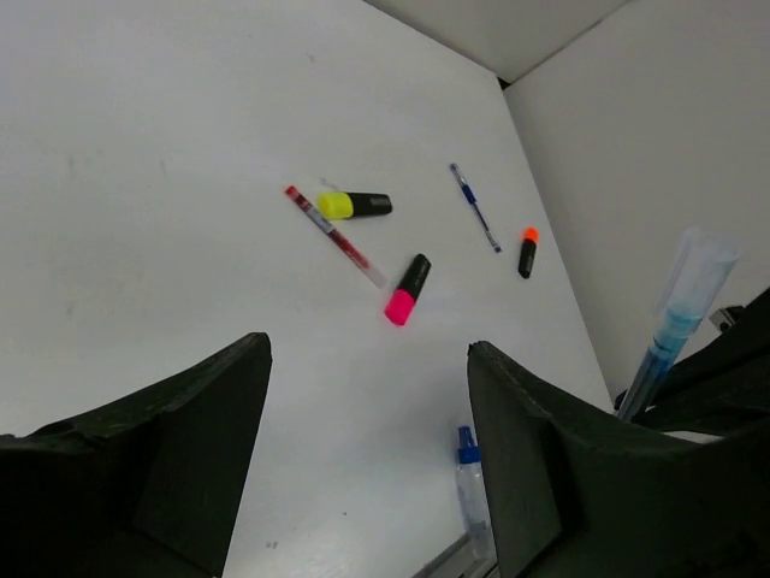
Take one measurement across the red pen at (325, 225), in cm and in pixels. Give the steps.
Actual span: about 14.1 cm
Edge pixels: (288, 188), (384, 285)
Apparent span = sqrt((384 - 288)^2 + (285 - 188)^2) = 136 px
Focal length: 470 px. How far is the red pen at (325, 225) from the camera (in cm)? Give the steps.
Depth = focal length * actual span / apparent span = 470 * 14.1 / 136 = 48.7 cm
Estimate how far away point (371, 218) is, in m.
0.532
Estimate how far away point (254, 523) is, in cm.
33.5
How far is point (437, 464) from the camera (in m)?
0.484
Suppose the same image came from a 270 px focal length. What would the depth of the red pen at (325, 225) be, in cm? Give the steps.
Depth = focal length * actual span / apparent span = 270 * 14.1 / 136 = 28.0 cm
